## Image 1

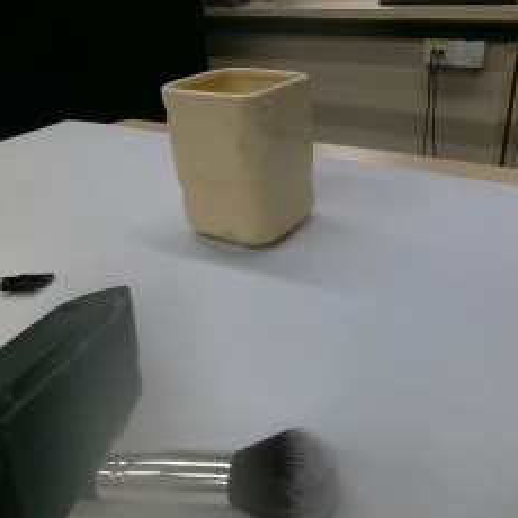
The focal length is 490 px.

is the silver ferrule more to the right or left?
Left.
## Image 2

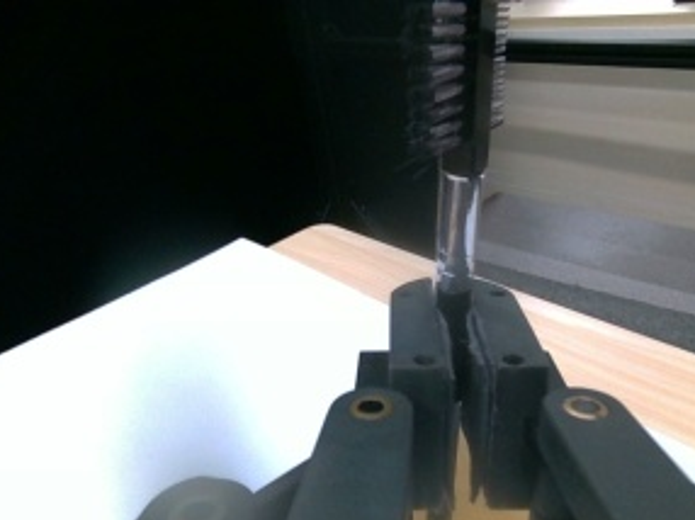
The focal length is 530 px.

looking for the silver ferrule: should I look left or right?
Right.
